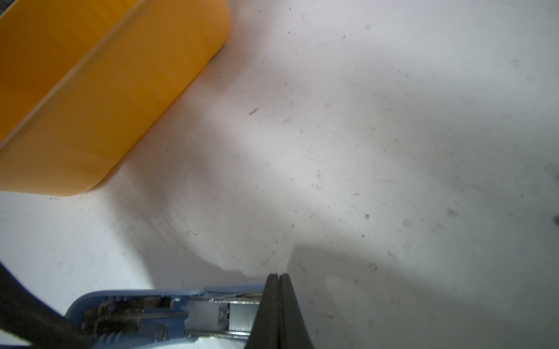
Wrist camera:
What two moves in the plane perpendicular to the gripper's axis would put the TCP in line with the yellow tray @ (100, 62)? Answer in a sentence. The gripper is lined up with the yellow tray once it moves 10.4 cm to the left and 8.9 cm up.
Give me the depth of the yellow tray. Answer in a sentence. The z-distance from the camera to the yellow tray is 11.6 cm.
